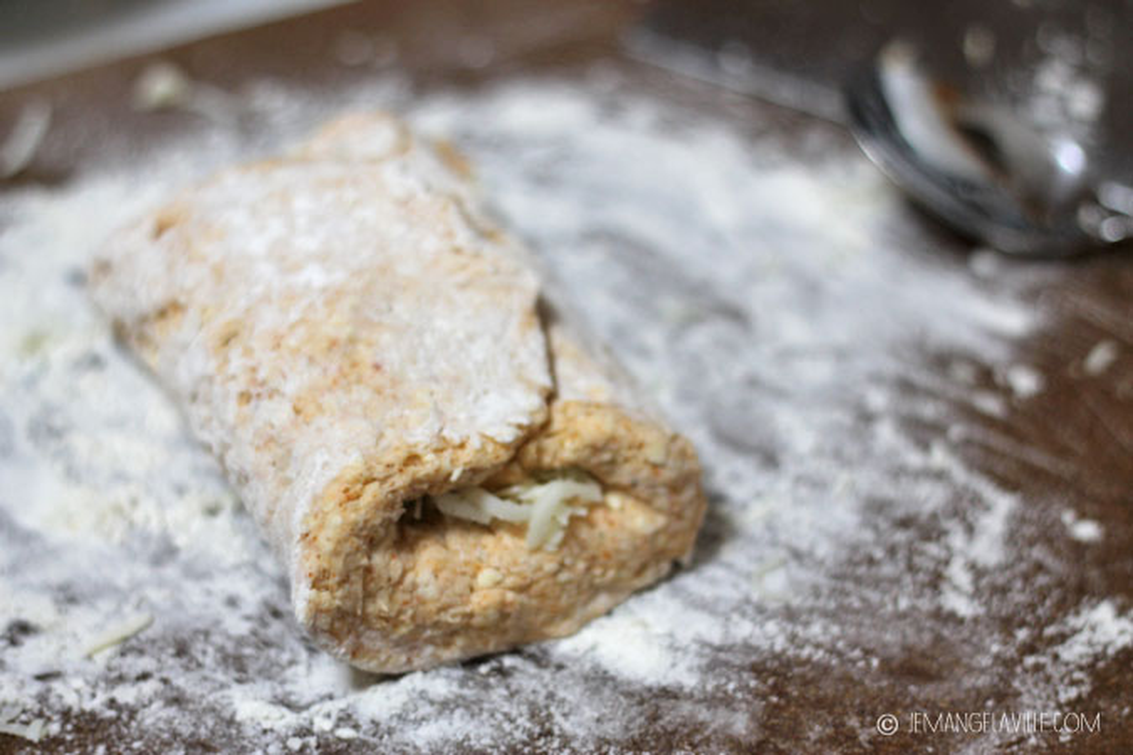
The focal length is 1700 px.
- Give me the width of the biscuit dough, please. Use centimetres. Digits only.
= 9.4
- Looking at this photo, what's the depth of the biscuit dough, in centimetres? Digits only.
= 40.4
